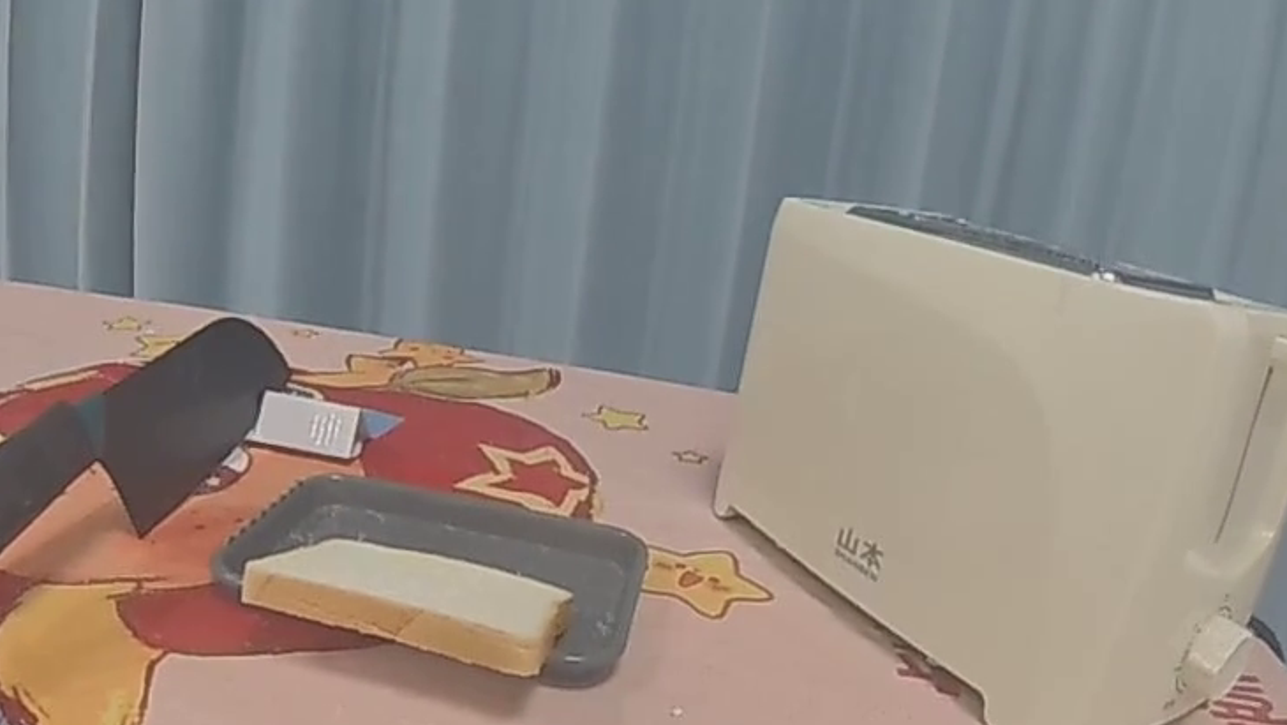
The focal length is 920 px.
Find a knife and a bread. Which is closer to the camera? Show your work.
Knife: at (184, 413), depth: about 39.7 cm
Bread: at (501, 621), depth: about 28.1 cm
Depths: 28.1 < 39.7
Answer: bread
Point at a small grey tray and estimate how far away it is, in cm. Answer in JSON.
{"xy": [595, 565], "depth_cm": 37.5}
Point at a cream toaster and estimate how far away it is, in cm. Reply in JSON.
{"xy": [1041, 461], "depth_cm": 27.9}
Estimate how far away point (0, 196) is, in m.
1.283
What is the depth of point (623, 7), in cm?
102.8
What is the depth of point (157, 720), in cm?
26.5
